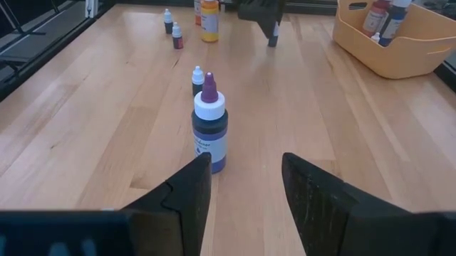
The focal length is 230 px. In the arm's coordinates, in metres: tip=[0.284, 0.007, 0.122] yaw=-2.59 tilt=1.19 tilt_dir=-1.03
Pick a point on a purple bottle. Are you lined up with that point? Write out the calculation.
Purple bottle: pixel (210, 131)
Where the gripper would land if lowered straight down: below the picture
Offset right in the picture ≈ -0.024 m
Offset up in the picture ≈ 0.084 m
Picture right, in the arm's axes = (cos(yaw), sin(yaw)) = (cos(-2.59), sin(-2.59)) = (-0.852, -0.524)
Picture up, in the arm's axes = (-sin(yaw), cos(yaw)) = (0.524, -0.852)
Move = offset right × picture right + offset up × picture up = -0.024 × (-0.852, -0.524) + 0.084 × (0.524, -0.852) = (0.064, -0.059) m
New position = tip + move = (0.284, 0.007) + (0.064, -0.059) = (0.348, -0.052) m
Length of the move = √(0.064² + (-0.059)²) = 0.087 m
Lined up (within 0.02 m)? 0.087 ≥ 0.02, so no
